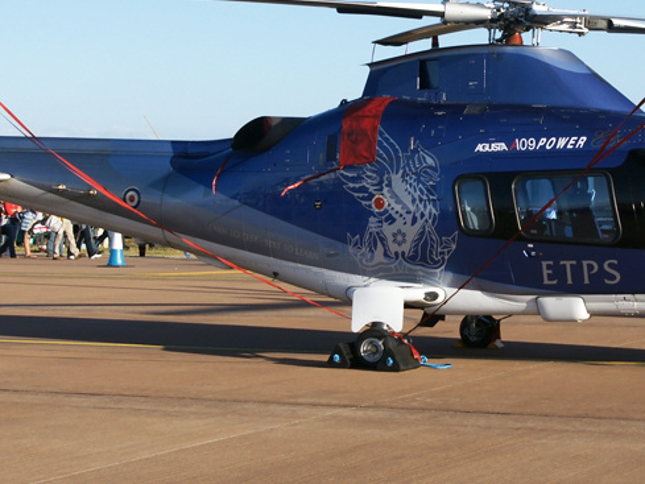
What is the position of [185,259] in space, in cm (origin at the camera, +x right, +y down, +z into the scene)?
(-355, 44, 3243)

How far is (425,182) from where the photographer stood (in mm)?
11226

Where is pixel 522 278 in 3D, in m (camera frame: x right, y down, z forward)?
(1.80, 0.33, 10.85)

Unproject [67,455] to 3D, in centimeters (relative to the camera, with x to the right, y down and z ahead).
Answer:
(-152, 128, 759)

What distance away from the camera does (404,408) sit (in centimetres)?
901

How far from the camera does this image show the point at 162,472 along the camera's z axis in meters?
7.02

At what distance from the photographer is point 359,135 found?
11.6m

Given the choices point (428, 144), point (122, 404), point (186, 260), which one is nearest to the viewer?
point (122, 404)

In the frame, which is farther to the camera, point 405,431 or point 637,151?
point 637,151

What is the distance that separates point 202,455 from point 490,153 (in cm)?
464

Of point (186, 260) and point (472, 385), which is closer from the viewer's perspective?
point (472, 385)

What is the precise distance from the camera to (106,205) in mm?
13077

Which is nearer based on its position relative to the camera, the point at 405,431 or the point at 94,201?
the point at 405,431

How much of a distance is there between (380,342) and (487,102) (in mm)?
2429

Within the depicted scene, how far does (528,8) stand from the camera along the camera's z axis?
10592 millimetres

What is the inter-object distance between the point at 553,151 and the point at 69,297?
10.8 m

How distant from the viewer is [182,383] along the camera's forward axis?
1050cm

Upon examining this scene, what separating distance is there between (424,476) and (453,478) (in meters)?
0.16

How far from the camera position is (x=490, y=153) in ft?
35.9

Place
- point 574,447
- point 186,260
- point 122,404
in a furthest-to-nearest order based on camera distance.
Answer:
point 186,260 → point 122,404 → point 574,447

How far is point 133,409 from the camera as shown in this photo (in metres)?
9.20

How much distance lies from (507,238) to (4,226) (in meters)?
24.4

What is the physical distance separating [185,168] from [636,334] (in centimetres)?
549
